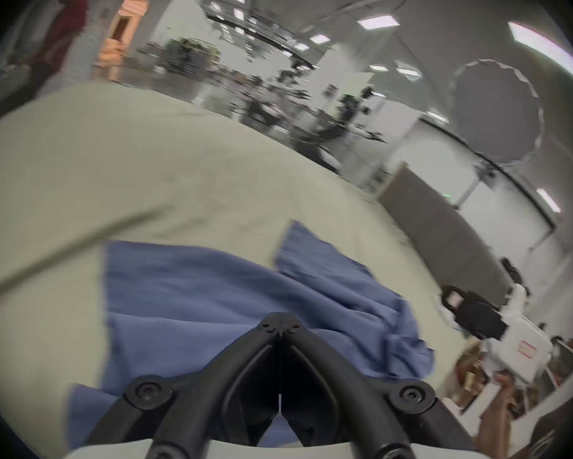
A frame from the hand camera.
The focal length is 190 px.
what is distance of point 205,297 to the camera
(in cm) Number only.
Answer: 19.0
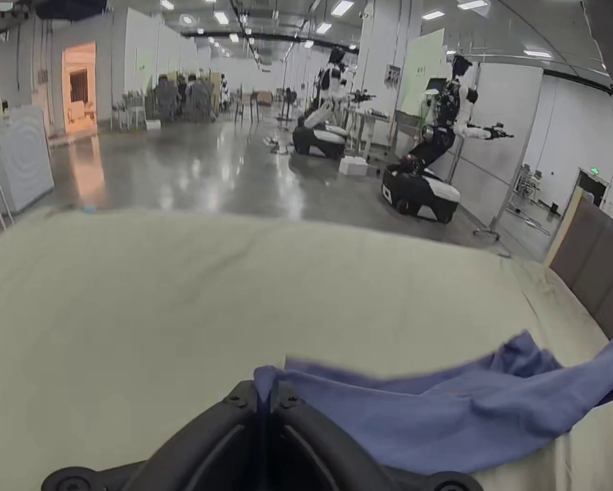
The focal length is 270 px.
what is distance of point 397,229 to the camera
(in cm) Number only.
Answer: 199.5
